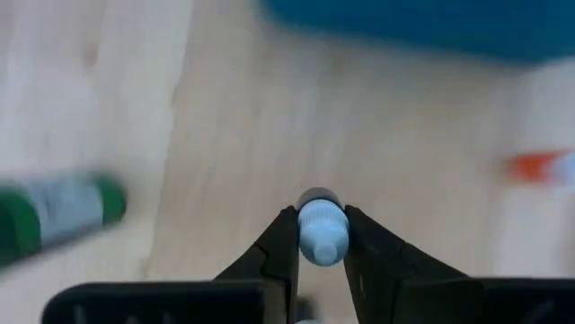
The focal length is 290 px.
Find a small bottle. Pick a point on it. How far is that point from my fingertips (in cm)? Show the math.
Where the fingertips would meet: pixel (316, 215), depth ≈ 11.0 cm
Small bottle: pixel (544, 167), depth ≈ 14.9 cm
Forward = object depth − fingertip depth = 14.9 − 11.0 = 3.9 cm
Right of the fingertips ≈ 12.2 cm
Down from the fingertips ≈ -1.8 cm
Total distance = √(forward² + right² + down²) = √(3.9² + 12.2² + (-1.8)²) = 12.9 cm
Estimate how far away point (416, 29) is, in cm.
15.8
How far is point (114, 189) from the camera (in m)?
0.146
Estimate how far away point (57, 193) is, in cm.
11.3
